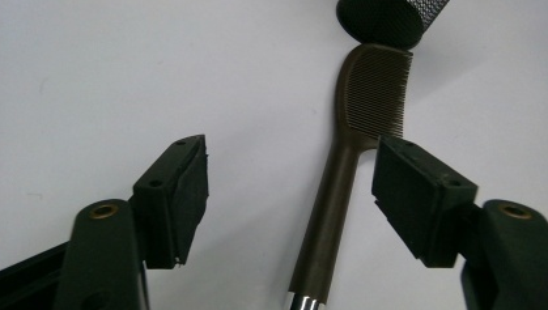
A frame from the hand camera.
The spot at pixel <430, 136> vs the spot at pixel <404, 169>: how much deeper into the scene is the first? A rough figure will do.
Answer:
about 13 centimetres
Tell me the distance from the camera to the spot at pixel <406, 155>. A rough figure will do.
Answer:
about 9 centimetres
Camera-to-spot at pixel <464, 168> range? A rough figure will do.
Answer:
about 20 centimetres
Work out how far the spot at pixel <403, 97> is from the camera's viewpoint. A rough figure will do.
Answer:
about 22 centimetres
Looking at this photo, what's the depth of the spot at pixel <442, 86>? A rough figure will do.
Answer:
about 24 centimetres
